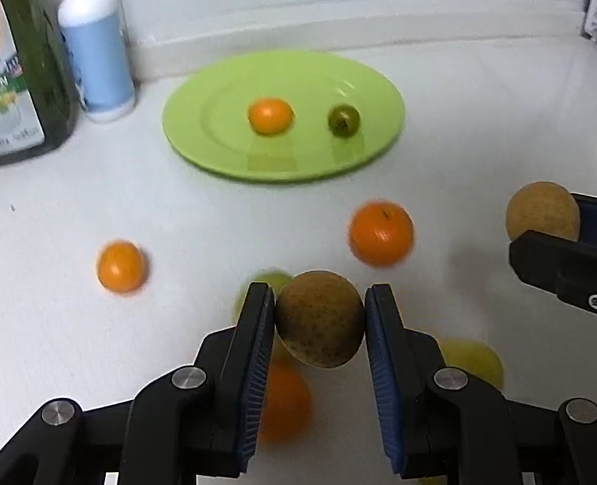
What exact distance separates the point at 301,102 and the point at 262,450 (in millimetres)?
321

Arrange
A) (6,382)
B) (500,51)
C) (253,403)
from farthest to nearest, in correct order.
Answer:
(500,51)
(6,382)
(253,403)

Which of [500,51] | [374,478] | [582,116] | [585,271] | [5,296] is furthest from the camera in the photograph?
[500,51]

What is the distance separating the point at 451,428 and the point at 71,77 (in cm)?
45.3

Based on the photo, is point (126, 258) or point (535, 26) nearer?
point (126, 258)

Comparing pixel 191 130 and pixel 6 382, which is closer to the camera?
pixel 6 382

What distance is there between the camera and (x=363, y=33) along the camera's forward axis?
50.4cm

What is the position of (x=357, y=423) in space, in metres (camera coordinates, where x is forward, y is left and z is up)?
(0.215, -0.030, -0.095)

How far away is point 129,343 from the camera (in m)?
0.248

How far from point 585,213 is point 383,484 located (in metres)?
0.155

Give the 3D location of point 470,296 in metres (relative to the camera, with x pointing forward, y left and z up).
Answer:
(0.266, -0.109, -0.037)

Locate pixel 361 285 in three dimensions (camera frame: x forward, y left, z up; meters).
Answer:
(0.276, -0.039, -0.028)

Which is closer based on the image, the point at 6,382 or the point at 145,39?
the point at 6,382

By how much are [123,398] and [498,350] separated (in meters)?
0.217

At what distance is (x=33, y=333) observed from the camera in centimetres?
24.9

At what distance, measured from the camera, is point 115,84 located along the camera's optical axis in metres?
0.385

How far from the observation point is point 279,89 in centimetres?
43.0

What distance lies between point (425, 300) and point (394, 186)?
0.356 feet

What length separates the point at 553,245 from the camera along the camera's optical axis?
4.75 inches

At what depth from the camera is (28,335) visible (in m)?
0.248

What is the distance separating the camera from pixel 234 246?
0.300 metres

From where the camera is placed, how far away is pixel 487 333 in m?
0.246

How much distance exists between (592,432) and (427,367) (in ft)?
0.129
